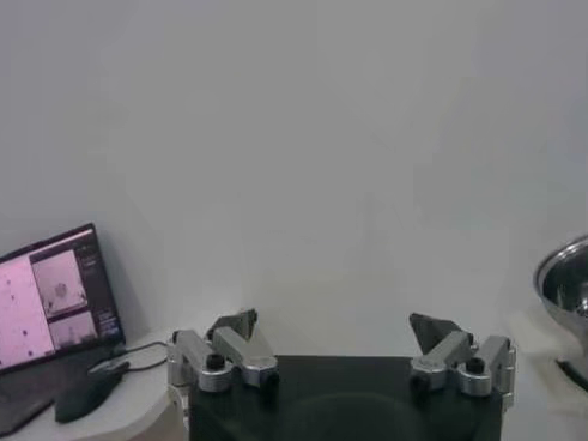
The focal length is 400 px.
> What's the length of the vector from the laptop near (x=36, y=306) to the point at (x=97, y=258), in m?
about 0.195 metres
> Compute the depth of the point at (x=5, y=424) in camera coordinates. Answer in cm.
about 58.7 centimetres
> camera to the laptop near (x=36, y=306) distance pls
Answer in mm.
about 884 millimetres
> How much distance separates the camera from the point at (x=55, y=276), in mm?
about 868 millimetres
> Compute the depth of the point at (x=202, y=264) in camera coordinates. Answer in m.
about 0.810 metres
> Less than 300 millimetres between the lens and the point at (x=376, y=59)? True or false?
false
